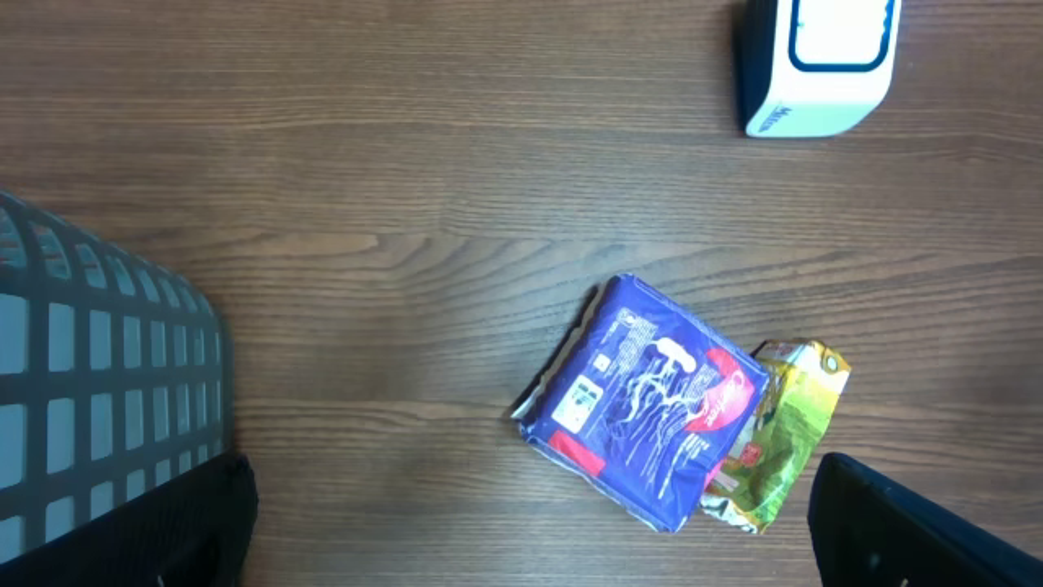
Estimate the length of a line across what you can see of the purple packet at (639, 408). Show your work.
Real size ≈ 12.5 cm
Edge pixels: (590, 482), (699, 322)
Size in pixels = √((699 − 590)² + (482 − 322)²) = 194 px
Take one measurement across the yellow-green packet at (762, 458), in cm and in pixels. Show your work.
Real size ≈ 13.3 cm
Edge pixels: (735, 524), (812, 341)
Size in pixels = √((812 − 735)² + (524 − 341)²) = 199 px
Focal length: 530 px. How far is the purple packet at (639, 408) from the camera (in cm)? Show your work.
Distance from the camera = focal length × real size ÷ size in pixels = 530 × 12.5 ÷ 194 = 34.1 cm
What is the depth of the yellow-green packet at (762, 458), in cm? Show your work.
Distance from the camera = focal length × real size ÷ size in pixels = 530 × 13.3 ÷ 199 = 35.4 cm
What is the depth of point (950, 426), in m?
0.41
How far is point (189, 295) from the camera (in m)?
0.32
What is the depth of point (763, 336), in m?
0.41
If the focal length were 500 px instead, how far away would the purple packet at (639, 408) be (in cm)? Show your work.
Distance from the camera = focal length × real size ÷ size in pixels = 500 × 12.5 ÷ 194 = 32.2 cm
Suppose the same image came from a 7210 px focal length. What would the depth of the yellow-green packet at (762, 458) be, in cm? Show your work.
Distance from the camera = focal length × real size ÷ size in pixels = 7210 × 13.3 ÷ 199 = 481.9 cm
